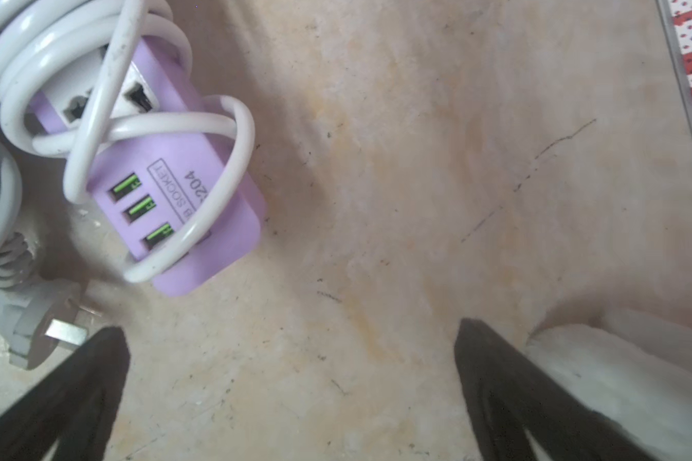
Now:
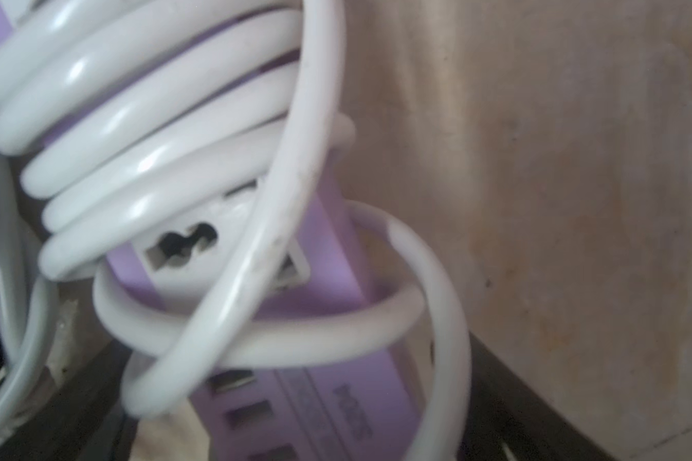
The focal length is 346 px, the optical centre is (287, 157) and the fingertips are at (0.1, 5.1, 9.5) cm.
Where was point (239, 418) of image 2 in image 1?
[135, 214]
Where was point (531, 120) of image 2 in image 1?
[324, 22]
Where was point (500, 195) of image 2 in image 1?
[319, 73]
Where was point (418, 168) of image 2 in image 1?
[260, 64]
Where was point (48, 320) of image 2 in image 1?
[15, 185]
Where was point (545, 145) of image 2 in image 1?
[338, 36]
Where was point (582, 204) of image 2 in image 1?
[373, 71]
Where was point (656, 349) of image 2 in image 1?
[452, 159]
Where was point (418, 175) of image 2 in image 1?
[261, 69]
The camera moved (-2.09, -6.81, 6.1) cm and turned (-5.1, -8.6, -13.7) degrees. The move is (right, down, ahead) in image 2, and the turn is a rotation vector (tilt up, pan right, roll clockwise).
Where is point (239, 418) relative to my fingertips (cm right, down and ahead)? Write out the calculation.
Match in image 1: (135, 214)
Lens distortion: small
With the camera's turn undone = (135, 214) rotated by (5.1, 8.6, 13.7) degrees = (189, 151)
Shift in y = 151 - 418 = -267 px
Pixels from centre = 151 - 157 = -6 px
Depth = (focal length × move down - pixels from centre × move ahead) / shift = (346 × (-6.81) - (-6) × 6.1) / (-267) = (-2356.26 - (-36.6)) / (-267) = -2319.66 / (-267) = 8.7 cm
Right of the camera ≈ -1.2 cm
Down from the camera ≈ 6.1 cm
From the fingertips = (right, down, depth) - fingertips = (-1.2, 6.1, 8.7) - (0.1, 5.1, 9.5) = (-1.3, 1.0, -0.8) cm
Would the fingertips close on that exact spot? yes
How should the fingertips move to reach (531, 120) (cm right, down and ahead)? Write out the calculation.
Match in image 1: (324, 22)
Lens distortion: small, but non-square pixels can throw off triangulation
Depth by eye ≈ 13.0 cm
Right of the camera = (x - centre x) × depth / focal length = (531 - 287) × 13.0 / 346 = 9.2 cm
Down from the camera = (y - centre y) × depth / focal length = (120 - 157) × 13.0 / 346 = -1.4 cm
From the fingertips = (right, down, depth) - fingertips = (9.2, -1.4, 13.0) - (0.1, 5.1, 9.5) = (9.1, -6.5, 3.5) cm
Would the fingertips close on that exact spot? no
